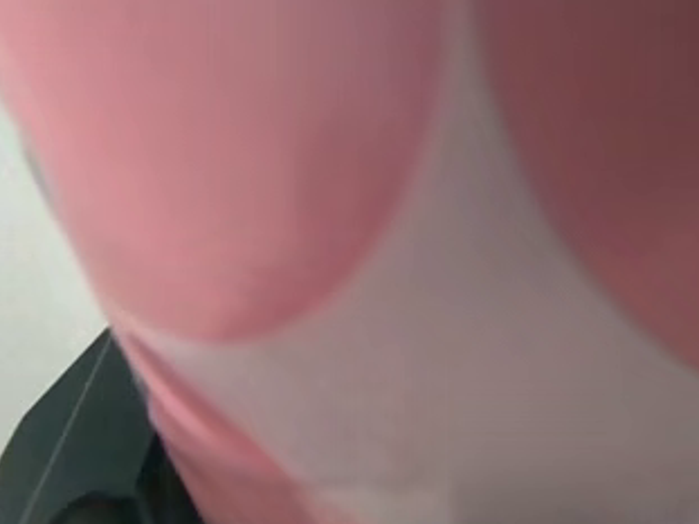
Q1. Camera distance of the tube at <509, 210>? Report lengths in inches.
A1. 1.9 inches

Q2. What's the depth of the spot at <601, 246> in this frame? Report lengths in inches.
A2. 1.9 inches

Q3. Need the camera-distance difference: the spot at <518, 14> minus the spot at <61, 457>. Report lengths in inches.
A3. -0.9 inches

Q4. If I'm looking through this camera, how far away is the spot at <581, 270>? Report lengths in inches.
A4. 2.0 inches

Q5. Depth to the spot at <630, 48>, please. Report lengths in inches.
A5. 1.8 inches

